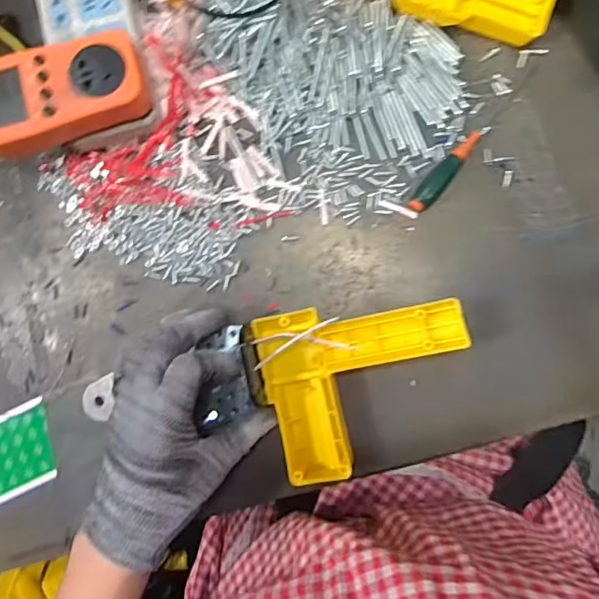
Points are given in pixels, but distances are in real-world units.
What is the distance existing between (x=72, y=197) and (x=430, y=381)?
0.324 metres

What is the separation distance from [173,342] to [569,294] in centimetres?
29.0

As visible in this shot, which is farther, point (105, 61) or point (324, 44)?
point (324, 44)

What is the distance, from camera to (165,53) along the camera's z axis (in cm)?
38.1

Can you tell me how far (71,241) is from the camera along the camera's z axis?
1.356 feet

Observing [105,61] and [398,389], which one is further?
[398,389]

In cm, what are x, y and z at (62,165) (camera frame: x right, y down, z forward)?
(-20.2, -11.6, 40.8)

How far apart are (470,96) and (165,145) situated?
24.9 centimetres

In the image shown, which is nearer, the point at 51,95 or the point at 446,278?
the point at 51,95

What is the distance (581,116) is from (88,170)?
399mm

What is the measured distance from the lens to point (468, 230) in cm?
39.6

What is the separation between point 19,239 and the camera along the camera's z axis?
0.421 meters

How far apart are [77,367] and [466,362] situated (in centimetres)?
30.5

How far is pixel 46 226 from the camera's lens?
1.367ft

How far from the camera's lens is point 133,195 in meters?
0.405

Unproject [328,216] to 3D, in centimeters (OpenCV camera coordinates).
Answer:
(2.3, -6.9, 39.8)

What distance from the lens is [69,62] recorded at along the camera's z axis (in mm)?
339

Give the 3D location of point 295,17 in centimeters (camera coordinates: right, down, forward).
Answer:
(-0.3, -22.6, 37.2)

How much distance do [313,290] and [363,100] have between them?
0.512ft

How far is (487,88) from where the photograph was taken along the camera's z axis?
387 mm

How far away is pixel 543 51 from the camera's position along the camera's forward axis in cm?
38.6
